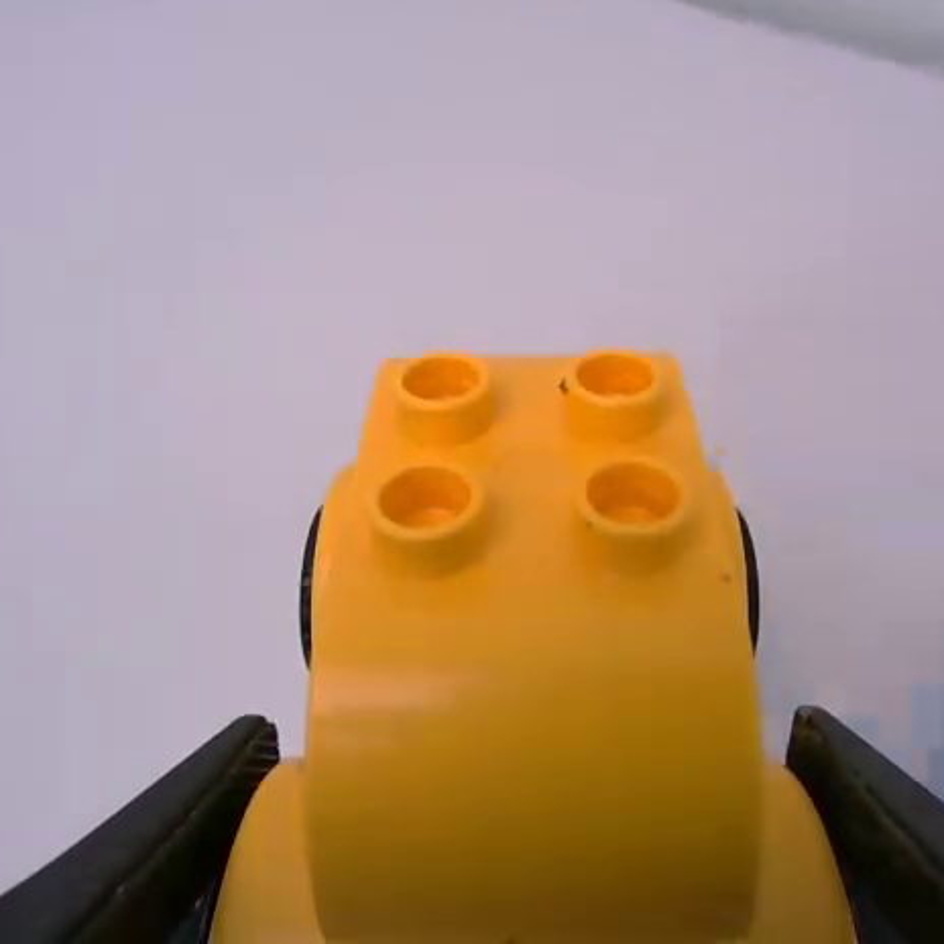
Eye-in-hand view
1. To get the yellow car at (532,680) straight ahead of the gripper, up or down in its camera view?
up
